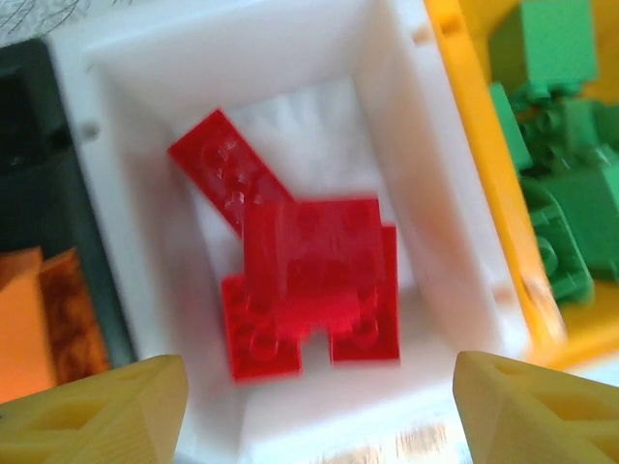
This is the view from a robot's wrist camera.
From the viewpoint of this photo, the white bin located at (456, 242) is 13.0 centimeters away.
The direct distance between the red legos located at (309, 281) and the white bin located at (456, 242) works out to 5.3 centimeters.
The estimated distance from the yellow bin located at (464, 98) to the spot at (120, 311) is 12.9 centimeters.
